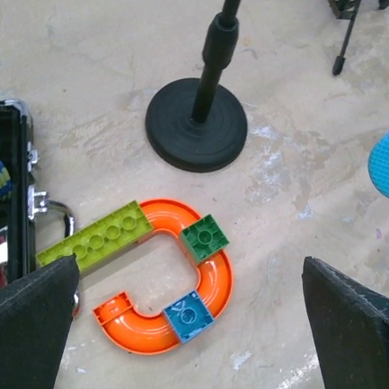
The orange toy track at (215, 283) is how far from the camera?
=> Its depth is about 35 cm.
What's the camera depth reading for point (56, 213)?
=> It's roughly 36 cm from the lens.
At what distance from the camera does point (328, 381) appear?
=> That's 12 cm.
